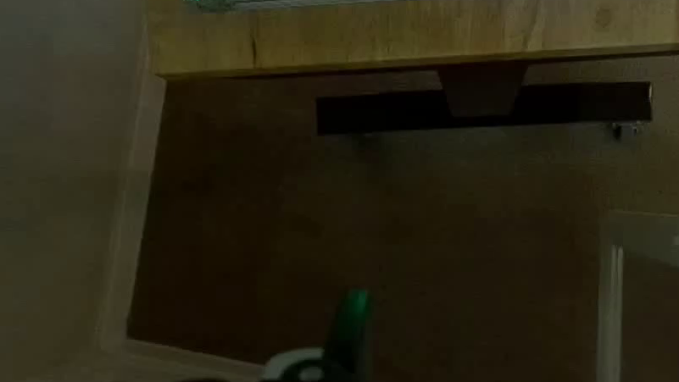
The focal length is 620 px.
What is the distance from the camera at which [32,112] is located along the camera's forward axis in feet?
3.591

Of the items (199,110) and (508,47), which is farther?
(199,110)

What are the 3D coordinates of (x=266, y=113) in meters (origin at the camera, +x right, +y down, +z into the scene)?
(-0.151, -0.163, 1.371)

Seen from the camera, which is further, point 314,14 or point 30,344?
point 30,344

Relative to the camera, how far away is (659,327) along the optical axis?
3.816ft

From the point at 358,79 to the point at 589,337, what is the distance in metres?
0.717

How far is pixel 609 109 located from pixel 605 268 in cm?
30.5

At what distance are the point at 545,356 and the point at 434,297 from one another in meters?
0.257

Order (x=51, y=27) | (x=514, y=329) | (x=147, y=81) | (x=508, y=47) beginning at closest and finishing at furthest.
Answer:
1. (x=508, y=47)
2. (x=51, y=27)
3. (x=514, y=329)
4. (x=147, y=81)

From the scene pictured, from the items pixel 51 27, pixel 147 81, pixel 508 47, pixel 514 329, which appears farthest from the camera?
pixel 147 81

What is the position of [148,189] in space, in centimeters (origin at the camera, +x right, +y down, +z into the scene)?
(-41.1, -0.1, 143.2)

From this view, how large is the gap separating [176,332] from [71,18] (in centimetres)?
66.3

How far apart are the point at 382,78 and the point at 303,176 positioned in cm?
26.6

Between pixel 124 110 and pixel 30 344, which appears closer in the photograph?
pixel 30 344

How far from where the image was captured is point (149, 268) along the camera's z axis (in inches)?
56.30

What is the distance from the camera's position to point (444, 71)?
71.5 centimetres

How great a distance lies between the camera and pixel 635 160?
3.906ft

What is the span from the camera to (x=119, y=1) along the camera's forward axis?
4.173 feet

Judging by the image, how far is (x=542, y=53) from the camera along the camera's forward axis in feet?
1.764

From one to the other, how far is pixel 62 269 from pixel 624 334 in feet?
3.585

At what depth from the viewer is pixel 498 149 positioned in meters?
1.251

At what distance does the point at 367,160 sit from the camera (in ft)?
4.316

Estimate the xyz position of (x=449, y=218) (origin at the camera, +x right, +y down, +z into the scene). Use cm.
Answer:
(22.9, 5.8, 127.1)
